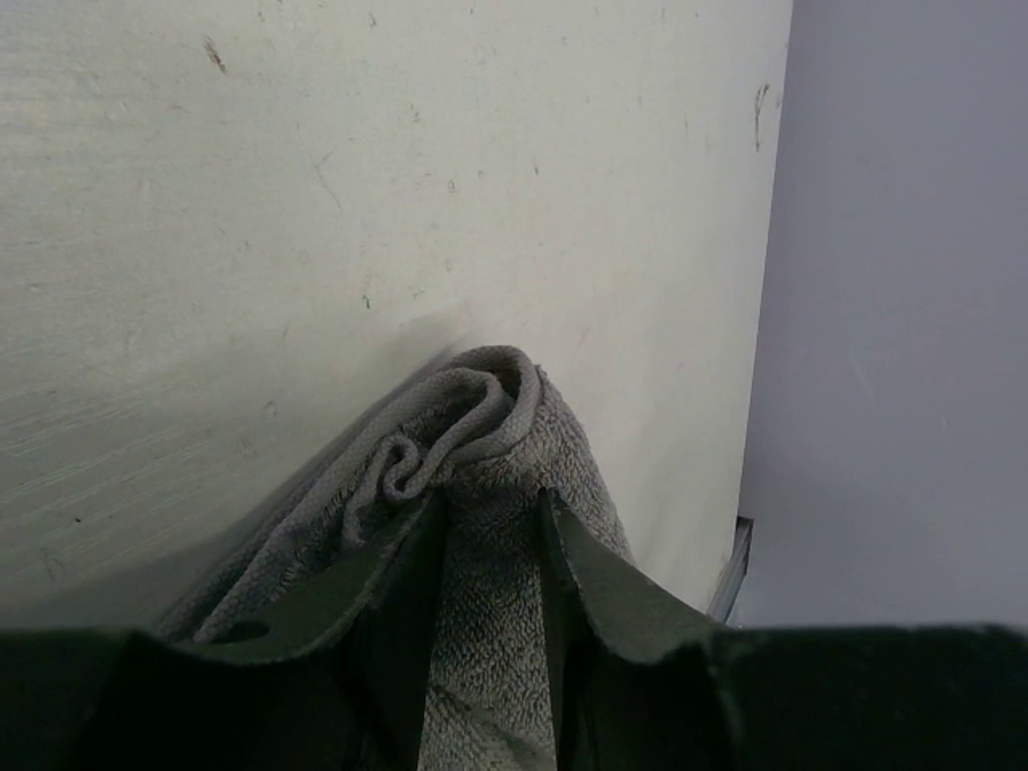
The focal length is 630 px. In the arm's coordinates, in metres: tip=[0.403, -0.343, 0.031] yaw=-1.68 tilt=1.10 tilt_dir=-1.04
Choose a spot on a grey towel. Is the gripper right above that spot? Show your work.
Grey towel: at (484, 432)
Going straight down, the gripper lands at: (489, 494)
Gap right in the picture ≈ 0.002 m
Gap up in the picture ≈ 0.014 m
Picture right, in the arm's axes = (cos(yaw), sin(yaw)) = (cos(-1.68), sin(-1.68)) = (-0.109, -0.994)
Picture up, in the arm's axes = (-sin(yaw), cos(yaw)) = (0.994, -0.109)
Move = gap right × picture right + gap up × picture up = 0.002 × (-0.109, -0.994) + 0.014 × (0.994, -0.109) = (0.014, -0.004) m
Goal = tip + move = (0.403, -0.343) + (0.014, -0.004) = (0.417, -0.347) m
Distance to move = √(0.014² + (-0.004)²) = 0.015 m
Lined up (within 0.02 m)? 0.015 < 0.02, so yes
